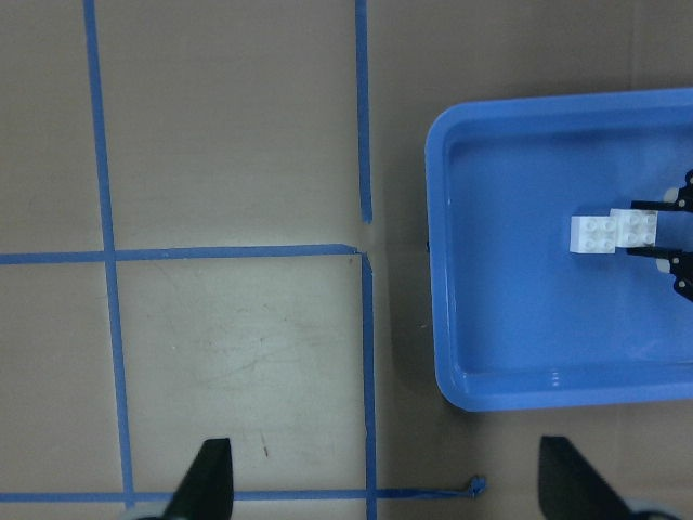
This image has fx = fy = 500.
How does the arm need to move the fingertips, in the gripper frame, to reach the block @ (592,233), in centimetres? Right by 19.8 centimetres, up by 5.1 centimetres and forward by 28.8 centimetres
